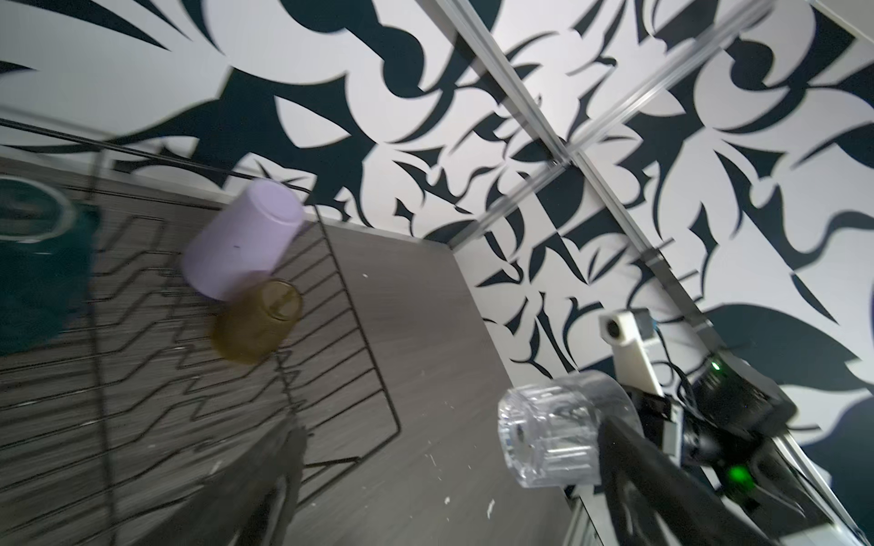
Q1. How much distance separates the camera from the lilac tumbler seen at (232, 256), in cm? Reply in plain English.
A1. The range from the camera to the lilac tumbler seen at (232, 256) is 32.8 centimeters.

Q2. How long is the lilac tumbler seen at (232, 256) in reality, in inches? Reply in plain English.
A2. A ruler laid along the lilac tumbler seen at (232, 256) would read about 6.0 inches.

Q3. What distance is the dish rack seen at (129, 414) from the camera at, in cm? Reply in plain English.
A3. The dish rack seen at (129, 414) appears at a camera distance of 27.1 centimeters.

